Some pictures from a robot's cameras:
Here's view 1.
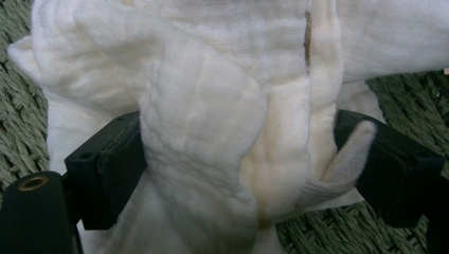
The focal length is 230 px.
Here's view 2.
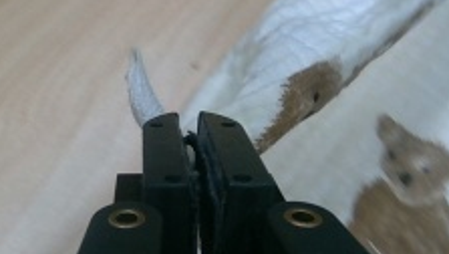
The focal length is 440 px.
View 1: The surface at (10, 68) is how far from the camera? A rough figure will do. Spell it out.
one hundred fourteen millimetres
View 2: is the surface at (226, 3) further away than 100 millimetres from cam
yes
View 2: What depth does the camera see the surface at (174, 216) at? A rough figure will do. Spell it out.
eighty millimetres
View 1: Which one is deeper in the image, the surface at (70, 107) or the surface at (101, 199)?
the surface at (70, 107)
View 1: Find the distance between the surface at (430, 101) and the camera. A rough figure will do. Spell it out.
one hundred ten millimetres
